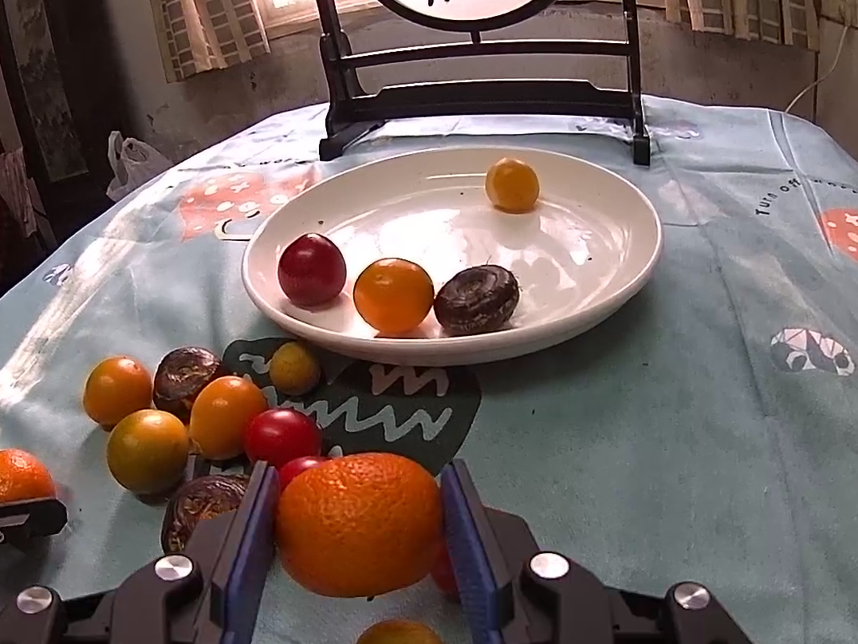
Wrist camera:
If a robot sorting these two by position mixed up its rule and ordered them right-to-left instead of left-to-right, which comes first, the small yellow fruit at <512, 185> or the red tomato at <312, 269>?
the small yellow fruit
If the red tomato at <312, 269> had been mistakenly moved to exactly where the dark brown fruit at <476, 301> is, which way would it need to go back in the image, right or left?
left
